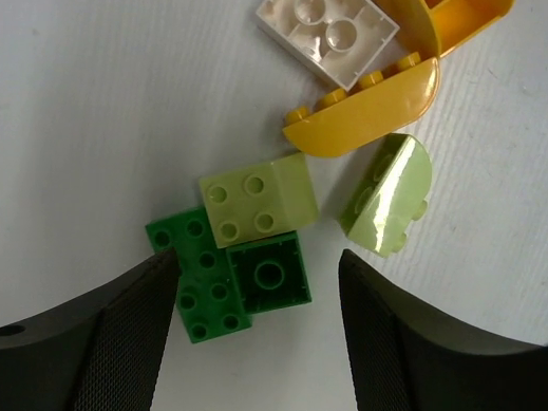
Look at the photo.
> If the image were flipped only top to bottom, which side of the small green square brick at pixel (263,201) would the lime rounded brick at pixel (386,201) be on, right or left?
Right.
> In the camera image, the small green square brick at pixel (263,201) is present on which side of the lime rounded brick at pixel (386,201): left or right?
Left.
